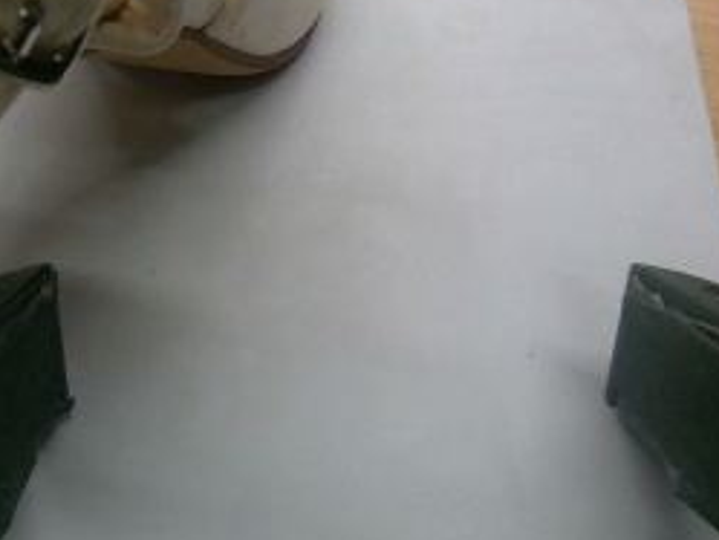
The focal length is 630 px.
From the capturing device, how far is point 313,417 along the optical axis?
0.10 metres

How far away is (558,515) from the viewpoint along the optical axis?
0.10 meters

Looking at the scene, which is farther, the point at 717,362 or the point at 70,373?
the point at 70,373

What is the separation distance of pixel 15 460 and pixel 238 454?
0.115 feet

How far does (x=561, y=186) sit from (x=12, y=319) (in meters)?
0.11

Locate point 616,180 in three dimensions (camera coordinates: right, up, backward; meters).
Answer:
(0.054, 0.019, -0.140)

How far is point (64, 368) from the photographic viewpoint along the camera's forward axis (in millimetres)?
91

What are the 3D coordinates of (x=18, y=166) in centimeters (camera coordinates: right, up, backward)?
(-7.2, 2.2, -12.5)

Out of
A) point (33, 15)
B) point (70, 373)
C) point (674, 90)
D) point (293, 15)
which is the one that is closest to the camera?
point (33, 15)

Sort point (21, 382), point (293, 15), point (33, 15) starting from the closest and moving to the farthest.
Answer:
point (33, 15), point (21, 382), point (293, 15)

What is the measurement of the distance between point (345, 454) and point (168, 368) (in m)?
0.03

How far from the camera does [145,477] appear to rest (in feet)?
0.30

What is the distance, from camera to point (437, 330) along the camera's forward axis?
114 millimetres

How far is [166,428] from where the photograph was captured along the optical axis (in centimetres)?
9.8

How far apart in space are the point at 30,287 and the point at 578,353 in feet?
0.29

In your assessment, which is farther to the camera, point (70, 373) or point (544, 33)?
point (544, 33)

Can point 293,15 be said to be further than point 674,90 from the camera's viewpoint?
No

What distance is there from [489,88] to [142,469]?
115 mm

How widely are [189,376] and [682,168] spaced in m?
0.11

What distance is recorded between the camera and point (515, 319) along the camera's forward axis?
0.12 metres

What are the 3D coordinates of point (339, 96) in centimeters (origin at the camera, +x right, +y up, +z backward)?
(-0.5, 4.1, -14.7)

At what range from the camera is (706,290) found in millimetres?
87

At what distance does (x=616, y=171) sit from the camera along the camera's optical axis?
142 mm
